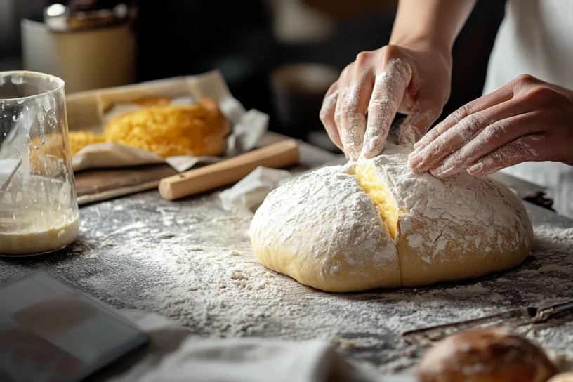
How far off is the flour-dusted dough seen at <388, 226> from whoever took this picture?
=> Approximately 0.923 m.
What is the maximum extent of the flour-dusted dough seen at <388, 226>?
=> Approximately 0.239 m.
